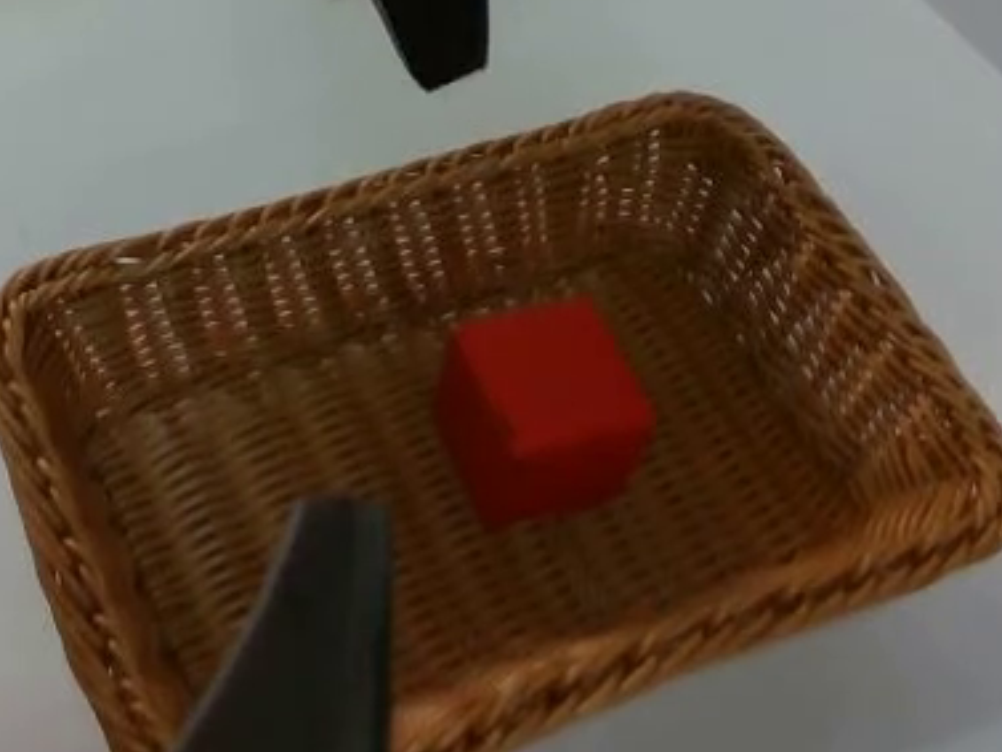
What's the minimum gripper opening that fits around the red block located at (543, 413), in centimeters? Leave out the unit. 7
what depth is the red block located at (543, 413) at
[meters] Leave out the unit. 0.49
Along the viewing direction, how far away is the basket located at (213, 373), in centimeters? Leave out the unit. 55
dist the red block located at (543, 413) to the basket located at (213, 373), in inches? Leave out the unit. 5
